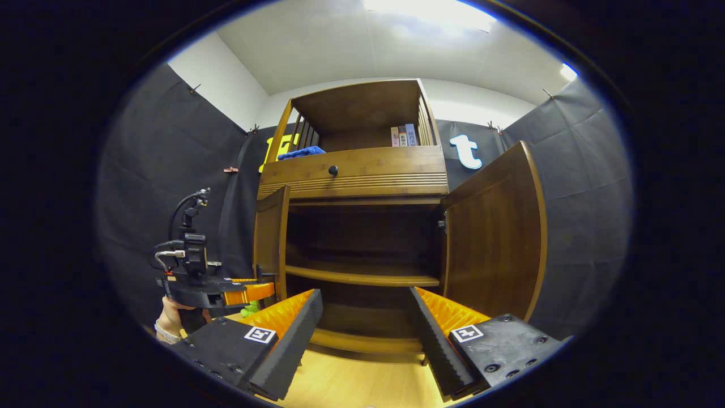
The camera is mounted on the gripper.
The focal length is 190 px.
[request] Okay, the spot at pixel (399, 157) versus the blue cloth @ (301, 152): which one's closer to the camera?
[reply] the spot at pixel (399, 157)
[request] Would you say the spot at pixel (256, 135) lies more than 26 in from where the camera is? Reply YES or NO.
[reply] YES
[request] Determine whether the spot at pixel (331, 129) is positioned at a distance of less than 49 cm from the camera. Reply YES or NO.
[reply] NO
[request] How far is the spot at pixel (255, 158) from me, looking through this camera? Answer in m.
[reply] 1.09 m
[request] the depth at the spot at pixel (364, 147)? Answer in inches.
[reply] 36 in
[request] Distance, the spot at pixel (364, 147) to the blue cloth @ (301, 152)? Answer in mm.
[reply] 428 mm
